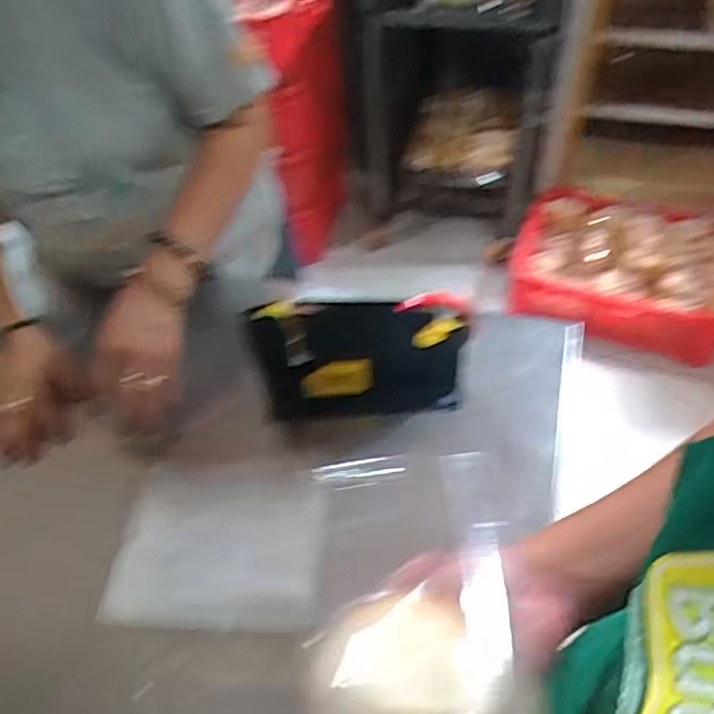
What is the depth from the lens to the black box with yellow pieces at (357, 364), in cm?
63.3
